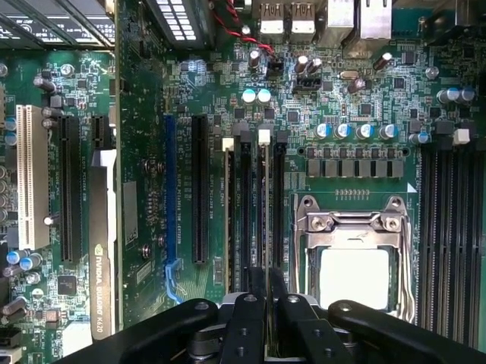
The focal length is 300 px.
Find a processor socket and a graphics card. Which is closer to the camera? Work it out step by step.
Processor socket: pixel (352, 278), depth ≈ 18.4 cm
Graphics card: pixel (103, 251), depth ≈ 12.0 cm
Comparison: 12.0 < 18.4
Closer: graphics card
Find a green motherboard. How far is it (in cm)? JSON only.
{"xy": [365, 99], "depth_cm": 18.7}
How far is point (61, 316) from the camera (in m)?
0.192
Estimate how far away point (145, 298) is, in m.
0.146
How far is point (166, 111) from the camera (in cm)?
18.5
